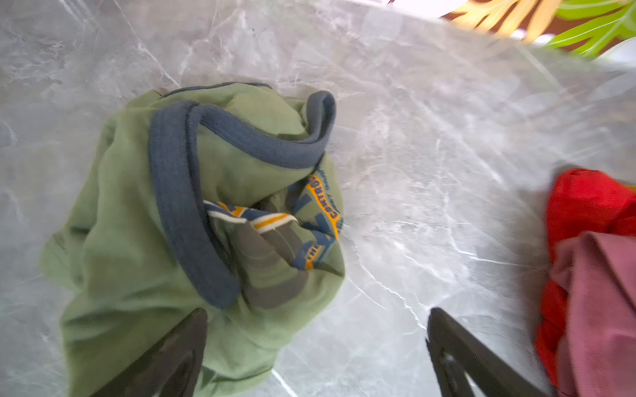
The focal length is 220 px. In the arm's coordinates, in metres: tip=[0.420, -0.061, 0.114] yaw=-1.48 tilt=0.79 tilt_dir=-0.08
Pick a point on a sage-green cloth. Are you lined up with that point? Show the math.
Sage-green cloth: pixel (294, 284)
Where the gripper would land if it went straight down: (302, 308)
Gap right in the image ≈ -0.006 m
Gap up in the image ≈ 0.014 m
Image right, in the arm's axes = (cos(yaw), sin(yaw)) = (cos(-1.48), sin(-1.48)) = (0.091, -0.996)
Image up, in the arm's axes = (-sin(yaw), cos(yaw)) = (0.996, 0.091)
Move = gap right × image right + gap up × image up = -0.006 × (0.091, -0.996) + 0.014 × (0.996, 0.091) = (0.013, 0.007) m
Goal = tip + move = (0.420, -0.061) + (0.013, 0.007) = (0.433, -0.054) m
Distance to move = √(0.013² + 0.007²) = 0.015 m
Lined up (within 0.02 m)? 0.015 < 0.02, so yes
